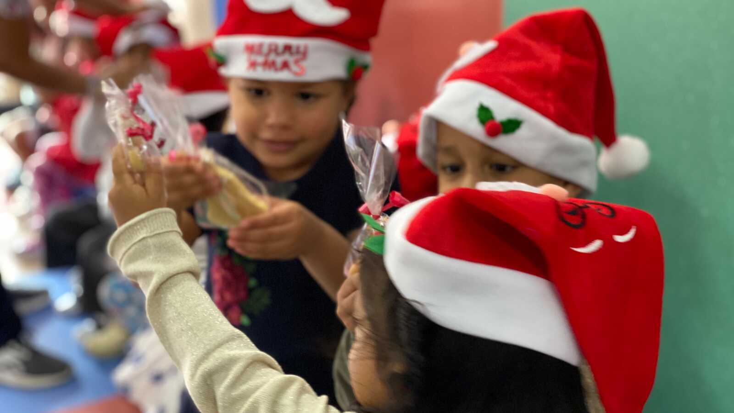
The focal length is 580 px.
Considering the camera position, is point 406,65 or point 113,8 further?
point 113,8

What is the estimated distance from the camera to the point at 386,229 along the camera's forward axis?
1.64 ft

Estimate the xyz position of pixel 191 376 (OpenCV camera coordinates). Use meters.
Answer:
(-0.15, 0.15, 0.51)

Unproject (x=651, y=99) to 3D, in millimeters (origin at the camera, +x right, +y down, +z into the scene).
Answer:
(433, -163, 890)

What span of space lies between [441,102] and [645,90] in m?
0.32

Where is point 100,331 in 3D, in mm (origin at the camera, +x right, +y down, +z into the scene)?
(-791, 371, 1736)

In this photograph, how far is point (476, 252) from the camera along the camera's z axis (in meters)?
0.48

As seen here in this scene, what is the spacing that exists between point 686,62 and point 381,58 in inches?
33.7

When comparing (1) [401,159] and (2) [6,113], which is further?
(2) [6,113]

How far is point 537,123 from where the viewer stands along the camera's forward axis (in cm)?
79

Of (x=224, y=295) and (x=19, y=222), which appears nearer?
(x=224, y=295)

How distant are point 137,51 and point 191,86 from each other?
31cm

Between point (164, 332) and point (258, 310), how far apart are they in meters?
0.36

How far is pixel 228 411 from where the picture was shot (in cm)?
50

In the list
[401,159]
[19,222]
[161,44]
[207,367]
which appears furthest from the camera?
[19,222]

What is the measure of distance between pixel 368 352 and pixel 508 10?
85 cm

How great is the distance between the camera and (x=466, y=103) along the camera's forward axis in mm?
820

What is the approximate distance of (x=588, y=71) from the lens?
2.64 feet

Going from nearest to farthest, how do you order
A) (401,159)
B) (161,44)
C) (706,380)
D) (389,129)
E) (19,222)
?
(706,380), (401,159), (389,129), (161,44), (19,222)

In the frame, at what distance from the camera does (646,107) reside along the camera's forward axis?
0.91 meters

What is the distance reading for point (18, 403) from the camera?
1473 millimetres

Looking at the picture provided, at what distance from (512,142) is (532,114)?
0.05 meters

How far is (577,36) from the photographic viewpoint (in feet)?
2.63
